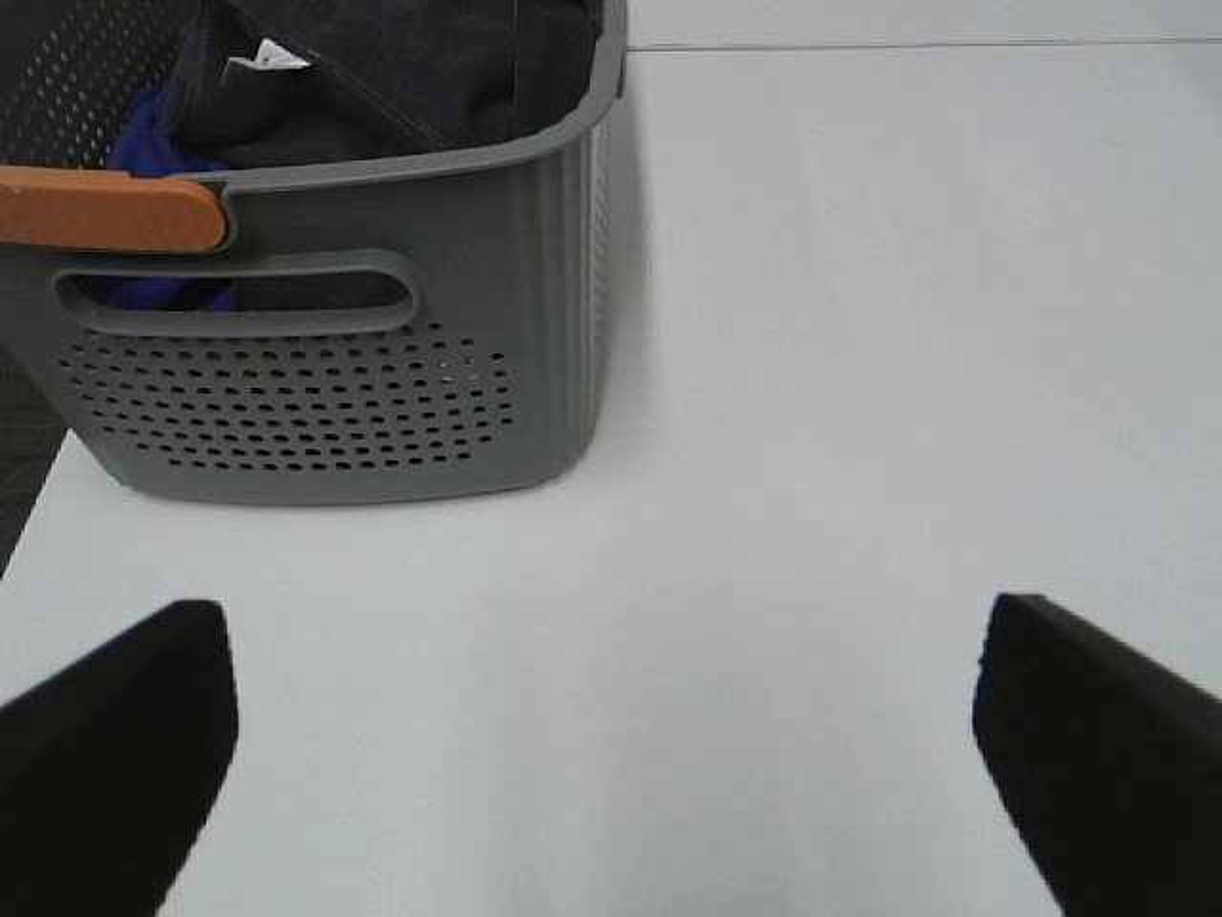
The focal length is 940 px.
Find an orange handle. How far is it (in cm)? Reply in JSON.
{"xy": [105, 205], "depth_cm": 28.4}
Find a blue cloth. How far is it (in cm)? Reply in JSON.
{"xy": [142, 146], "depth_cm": 47.3}
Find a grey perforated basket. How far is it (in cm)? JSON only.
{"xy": [327, 394], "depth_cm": 36.7}
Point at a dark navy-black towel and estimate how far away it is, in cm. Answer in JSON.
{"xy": [411, 65], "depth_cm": 44.8}
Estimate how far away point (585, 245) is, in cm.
34.8
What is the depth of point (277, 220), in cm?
29.7
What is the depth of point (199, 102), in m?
0.437
